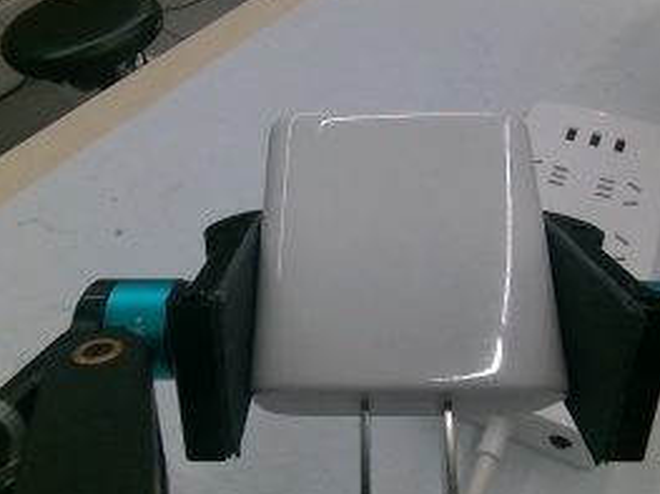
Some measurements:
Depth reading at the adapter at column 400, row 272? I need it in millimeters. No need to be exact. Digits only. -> 92
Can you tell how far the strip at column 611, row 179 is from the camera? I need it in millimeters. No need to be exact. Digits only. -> 296
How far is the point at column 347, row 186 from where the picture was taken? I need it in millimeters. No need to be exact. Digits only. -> 100
